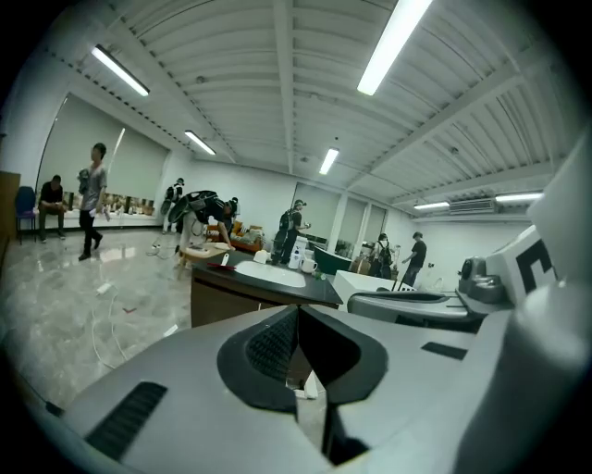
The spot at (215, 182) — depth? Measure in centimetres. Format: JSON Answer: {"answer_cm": 429.4}
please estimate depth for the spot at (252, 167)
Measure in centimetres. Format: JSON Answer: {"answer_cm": 435.3}
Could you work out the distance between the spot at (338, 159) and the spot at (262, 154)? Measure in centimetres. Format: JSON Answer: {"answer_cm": 218.3}
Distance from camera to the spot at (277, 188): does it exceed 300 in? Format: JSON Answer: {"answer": false}
